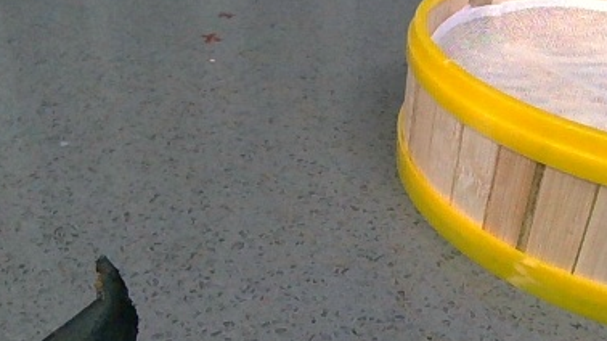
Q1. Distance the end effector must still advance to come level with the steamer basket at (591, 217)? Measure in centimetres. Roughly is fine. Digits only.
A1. 9

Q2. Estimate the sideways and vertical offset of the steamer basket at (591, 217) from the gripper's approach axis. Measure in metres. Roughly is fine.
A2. right by 0.07, down by 0.04

